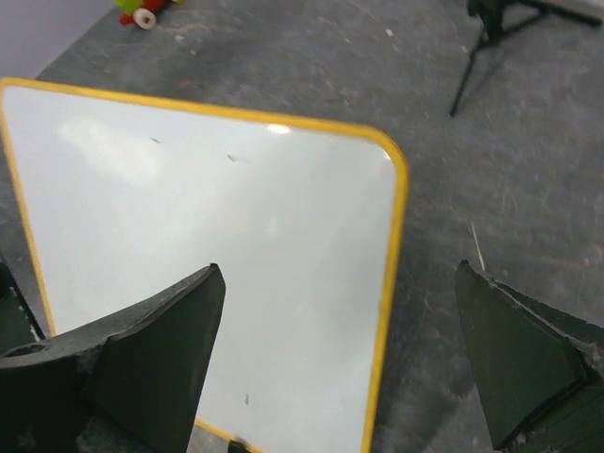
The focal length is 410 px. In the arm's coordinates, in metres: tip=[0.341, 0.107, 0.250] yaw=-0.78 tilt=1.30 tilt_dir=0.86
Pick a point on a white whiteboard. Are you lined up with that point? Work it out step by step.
White whiteboard: at (169, 186)
Where the gripper would land if lowered straight down: (381, 324)
Gap right in the image ≈ -0.140 m
Gap up in the image ≈ 0.093 m
Image right, in the arm's axes = (cos(yaw), sin(yaw)) = (cos(-0.78), sin(-0.78)) = (0.711, -0.703)
Image up, in the arm's axes = (-sin(yaw), cos(yaw)) = (0.703, 0.711)
Move = gap right × image right + gap up × image up = -0.140 × (0.711, -0.703) + 0.093 × (0.703, 0.711) = (-0.034, 0.165) m
New position = tip + move = (0.341, 0.107) + (-0.034, 0.165) = (0.307, 0.272) m
Length of the move = √((-0.034)² + 0.165²) = 0.168 m
Lined up (within 0.02 m)? 0.168 ≥ 0.02, so no
